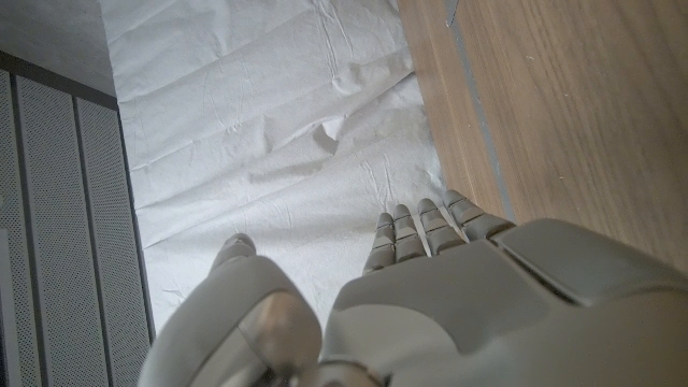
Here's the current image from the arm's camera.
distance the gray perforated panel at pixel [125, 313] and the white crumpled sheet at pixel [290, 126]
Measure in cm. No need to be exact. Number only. 128
